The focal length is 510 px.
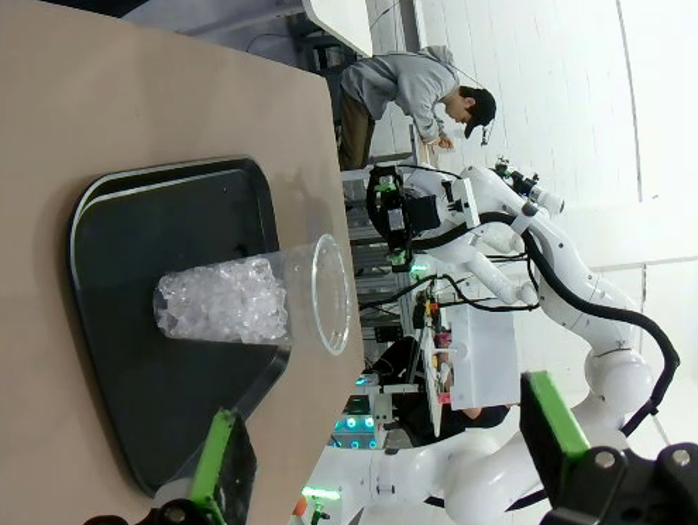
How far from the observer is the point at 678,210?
3.303 metres

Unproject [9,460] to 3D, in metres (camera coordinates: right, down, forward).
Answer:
(-0.210, 0.120, 0.247)

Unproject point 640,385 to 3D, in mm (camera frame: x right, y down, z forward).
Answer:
(484, 206, 732)

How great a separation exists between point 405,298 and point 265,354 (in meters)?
2.072

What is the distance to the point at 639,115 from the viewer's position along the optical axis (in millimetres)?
3262

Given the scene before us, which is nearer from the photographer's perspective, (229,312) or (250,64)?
(229,312)

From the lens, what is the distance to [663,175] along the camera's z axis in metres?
3.295

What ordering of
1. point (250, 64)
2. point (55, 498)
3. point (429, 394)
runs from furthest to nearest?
point (429, 394), point (250, 64), point (55, 498)

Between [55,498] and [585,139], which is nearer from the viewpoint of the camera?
[55,498]

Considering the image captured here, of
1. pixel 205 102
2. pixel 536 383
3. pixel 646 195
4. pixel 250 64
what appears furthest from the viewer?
pixel 646 195

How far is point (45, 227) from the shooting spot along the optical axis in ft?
0.976

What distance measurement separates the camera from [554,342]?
4404 millimetres

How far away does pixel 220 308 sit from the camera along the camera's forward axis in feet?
1.225

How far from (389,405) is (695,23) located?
3569 millimetres

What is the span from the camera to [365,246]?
2.833m

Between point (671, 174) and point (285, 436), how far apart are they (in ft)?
12.258

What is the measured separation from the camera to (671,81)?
10.186 ft

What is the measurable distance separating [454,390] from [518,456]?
1.831 metres

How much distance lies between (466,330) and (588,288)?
79.68 inches

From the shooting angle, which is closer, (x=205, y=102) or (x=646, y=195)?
(x=205, y=102)

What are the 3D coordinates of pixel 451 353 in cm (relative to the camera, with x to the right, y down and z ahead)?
(56.7, 50.4, 273.8)

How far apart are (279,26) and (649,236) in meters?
3.040

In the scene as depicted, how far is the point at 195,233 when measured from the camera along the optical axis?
0.475 meters
